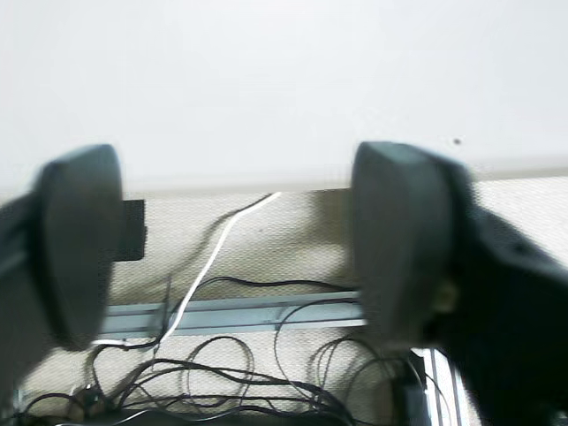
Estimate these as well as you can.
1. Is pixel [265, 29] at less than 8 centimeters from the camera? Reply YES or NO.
NO
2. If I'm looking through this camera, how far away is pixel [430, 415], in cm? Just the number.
84.8
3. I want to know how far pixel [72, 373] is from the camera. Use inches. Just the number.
35.7
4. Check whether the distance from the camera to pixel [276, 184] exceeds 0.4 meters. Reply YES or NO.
NO
